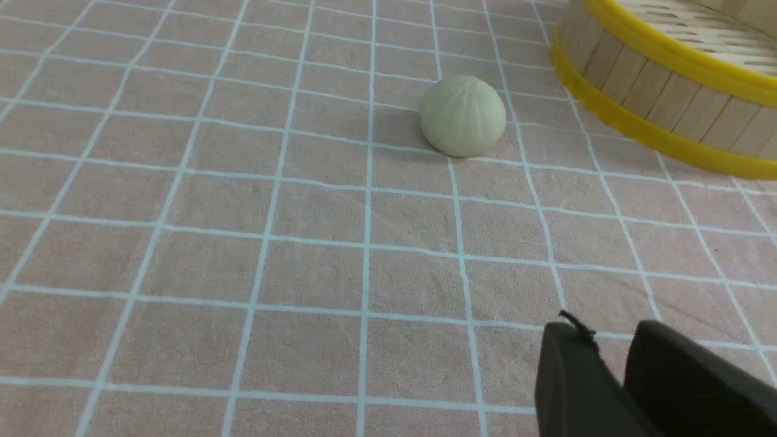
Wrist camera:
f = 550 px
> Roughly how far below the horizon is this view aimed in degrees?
46
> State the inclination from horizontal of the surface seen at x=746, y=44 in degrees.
2
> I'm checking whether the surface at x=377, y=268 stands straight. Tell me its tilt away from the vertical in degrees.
90
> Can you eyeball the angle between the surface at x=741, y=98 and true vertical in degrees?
2
